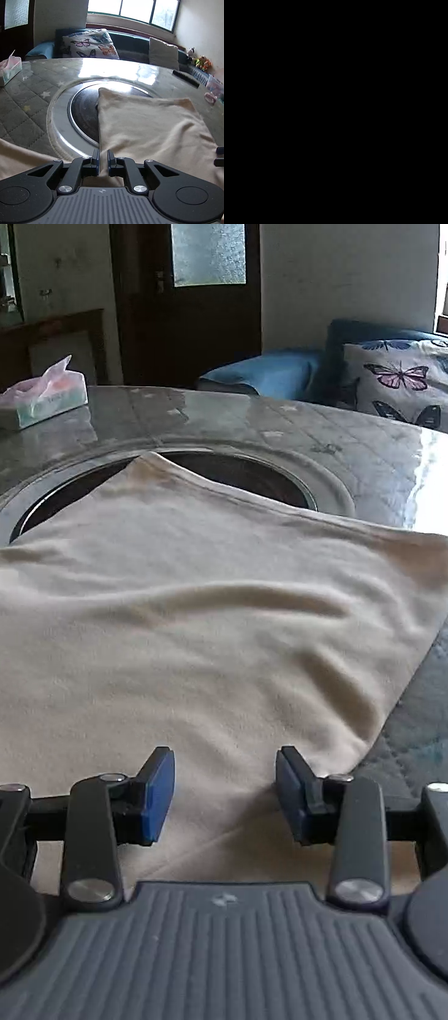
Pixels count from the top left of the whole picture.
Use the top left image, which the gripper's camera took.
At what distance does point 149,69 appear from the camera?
539mm

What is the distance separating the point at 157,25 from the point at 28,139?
3.177 m

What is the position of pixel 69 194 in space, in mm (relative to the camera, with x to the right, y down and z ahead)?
(-20, 40, 51)

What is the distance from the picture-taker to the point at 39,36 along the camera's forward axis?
1407 mm

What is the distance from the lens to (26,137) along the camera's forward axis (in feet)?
0.571

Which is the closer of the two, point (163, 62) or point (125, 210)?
point (125, 210)

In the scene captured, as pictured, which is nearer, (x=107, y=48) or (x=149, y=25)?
(x=107, y=48)

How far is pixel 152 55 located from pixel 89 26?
3.657 feet

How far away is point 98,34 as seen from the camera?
1.406 m

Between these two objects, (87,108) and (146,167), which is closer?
(146,167)

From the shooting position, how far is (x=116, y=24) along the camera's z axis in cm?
208.6

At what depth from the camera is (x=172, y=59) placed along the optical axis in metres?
1.818

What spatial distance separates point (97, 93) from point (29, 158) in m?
0.214

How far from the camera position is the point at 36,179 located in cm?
5.9

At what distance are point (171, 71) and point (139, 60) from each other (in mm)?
1364

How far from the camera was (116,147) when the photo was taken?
194mm

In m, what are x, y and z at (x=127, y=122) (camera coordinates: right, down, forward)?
(0.031, 0.020, 0.246)
